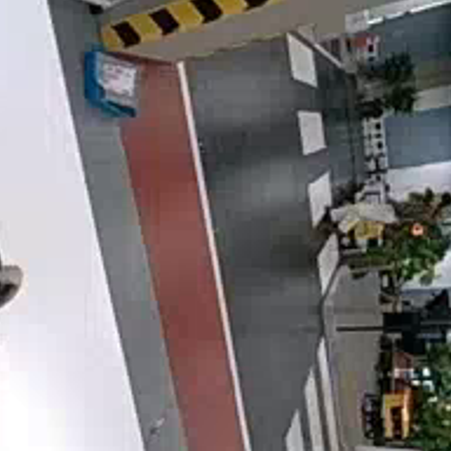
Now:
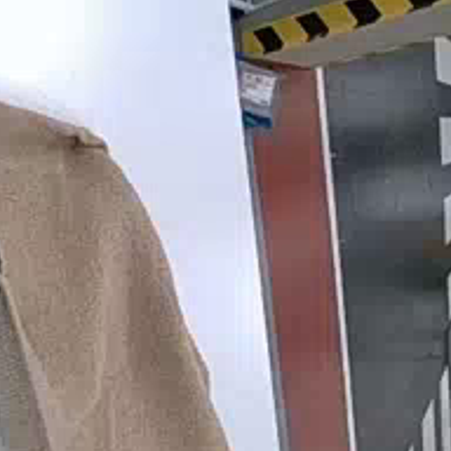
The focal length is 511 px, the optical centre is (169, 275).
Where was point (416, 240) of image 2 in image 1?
[286, 226]
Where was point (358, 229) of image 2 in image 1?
[229, 212]
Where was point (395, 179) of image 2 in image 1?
[261, 167]
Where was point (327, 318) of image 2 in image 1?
[207, 295]
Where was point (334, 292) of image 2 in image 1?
[212, 271]
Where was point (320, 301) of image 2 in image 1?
[199, 280]
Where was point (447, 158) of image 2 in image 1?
[308, 149]
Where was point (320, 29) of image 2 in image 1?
[172, 25]
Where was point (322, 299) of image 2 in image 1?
[201, 278]
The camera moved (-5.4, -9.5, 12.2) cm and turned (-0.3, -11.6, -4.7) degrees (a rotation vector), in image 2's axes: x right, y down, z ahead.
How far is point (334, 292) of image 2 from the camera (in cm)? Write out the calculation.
Same point in image 1: (212, 271)
Lens distortion: small
Without the rotation = (212, 271) rotated by (0.3, 11.6, 4.7) degrees = (320, 276)
Shift in y = 276 - 292 = -16 px
Pixels from centre = 276 - 275 = 1 px
Depth = (focal length * move down - pixels from centre * move ahead) / shift = (511 * (-9.5) - 1 * 12.2) / (-16) = (-4854.5 - 12.2) / (-16) = -4866.7 / (-16) = 304.2 cm
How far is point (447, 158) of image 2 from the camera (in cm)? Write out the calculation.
Same point in image 1: (308, 149)
Lens distortion: small
Without the rotation = (308, 149) rotated by (0.3, 11.6, 4.7) degrees = (439, 153)
Shift in x = 439 - 447 = -8 px, too small to triangulate
Depth by eye ~ 618.2 cm
